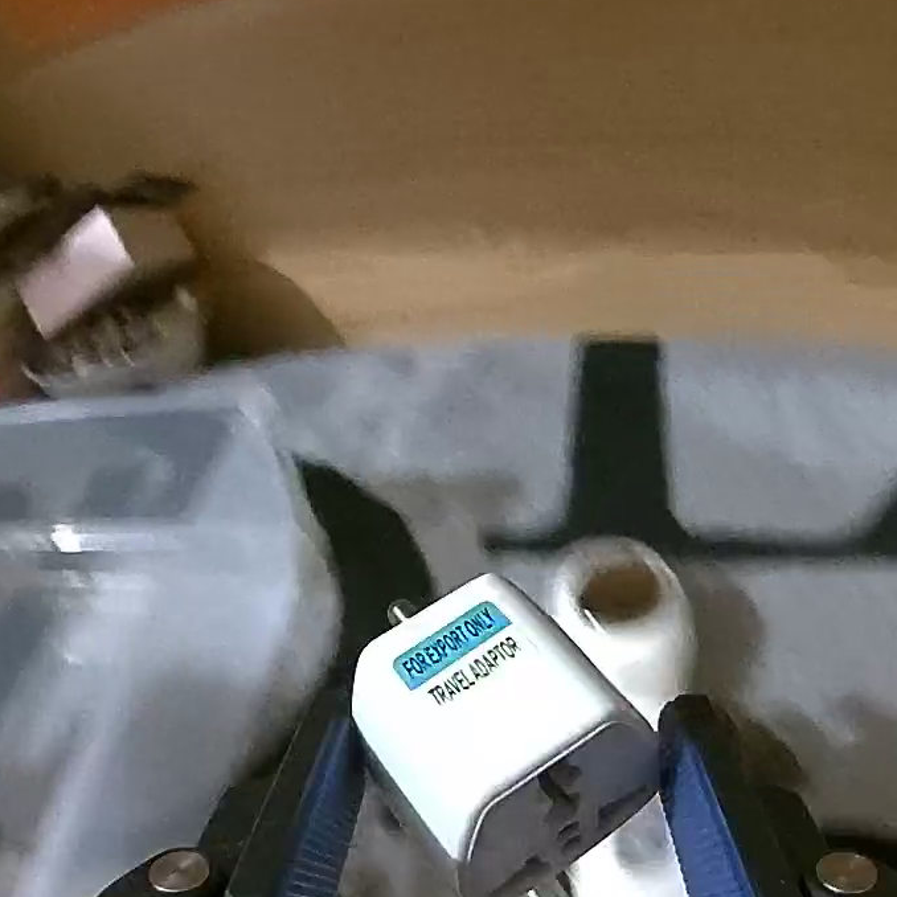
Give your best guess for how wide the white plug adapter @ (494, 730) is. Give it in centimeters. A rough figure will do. 3 cm.
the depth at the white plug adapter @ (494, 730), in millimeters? 99 mm.
